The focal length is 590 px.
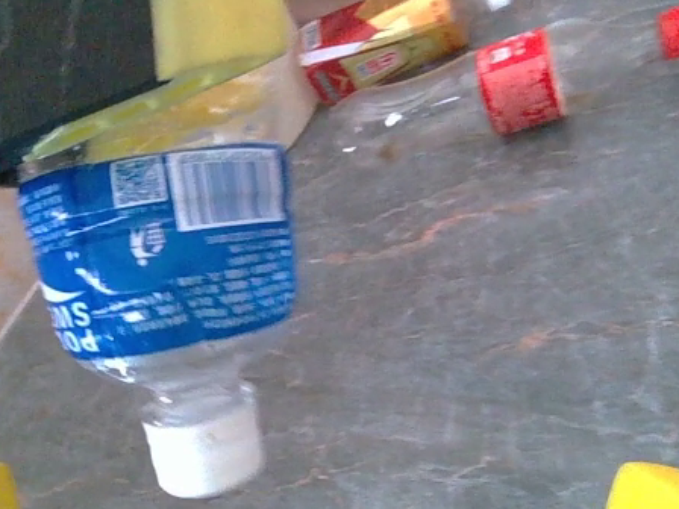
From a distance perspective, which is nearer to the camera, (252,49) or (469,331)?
(252,49)

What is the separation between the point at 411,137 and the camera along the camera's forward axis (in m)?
0.492

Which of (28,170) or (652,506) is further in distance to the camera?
(28,170)

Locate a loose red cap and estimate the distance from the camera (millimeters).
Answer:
(678, 31), 369 millimeters

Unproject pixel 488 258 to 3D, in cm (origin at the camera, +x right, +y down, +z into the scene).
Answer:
(9.6, 0.3, 39.0)

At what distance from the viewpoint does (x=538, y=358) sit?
0.336 m

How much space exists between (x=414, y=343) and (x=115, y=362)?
26.3cm

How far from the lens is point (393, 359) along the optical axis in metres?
0.380

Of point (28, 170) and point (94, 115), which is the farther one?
point (28, 170)

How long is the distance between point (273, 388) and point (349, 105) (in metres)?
0.281

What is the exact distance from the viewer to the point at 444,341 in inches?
14.57

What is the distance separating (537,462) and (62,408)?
40.3cm

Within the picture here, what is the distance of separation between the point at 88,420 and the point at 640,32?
52.5cm

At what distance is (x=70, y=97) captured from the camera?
0.115 m

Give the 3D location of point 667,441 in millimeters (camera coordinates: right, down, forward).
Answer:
(155, 88, 283)

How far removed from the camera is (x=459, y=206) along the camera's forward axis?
0.426 metres

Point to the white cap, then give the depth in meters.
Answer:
(205,455), 0.151 meters

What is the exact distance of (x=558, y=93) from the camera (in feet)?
1.285

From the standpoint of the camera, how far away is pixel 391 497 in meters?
0.329

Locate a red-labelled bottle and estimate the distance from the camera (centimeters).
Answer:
(517, 79), 39.3 centimeters
